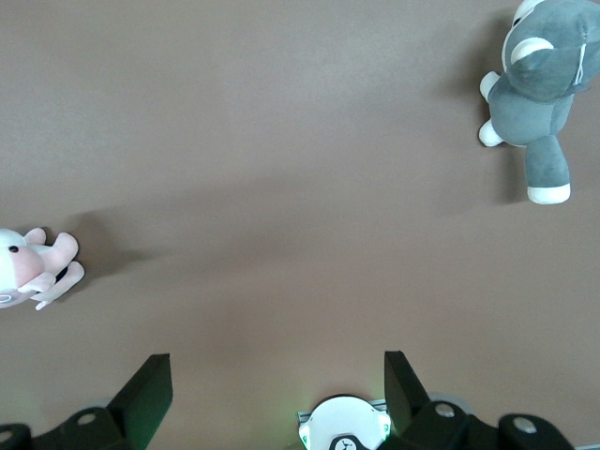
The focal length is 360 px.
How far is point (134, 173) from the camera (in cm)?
60.2
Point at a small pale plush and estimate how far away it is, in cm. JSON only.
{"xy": [38, 271], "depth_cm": 53.3}
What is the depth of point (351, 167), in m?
0.597
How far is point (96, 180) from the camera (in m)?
0.605
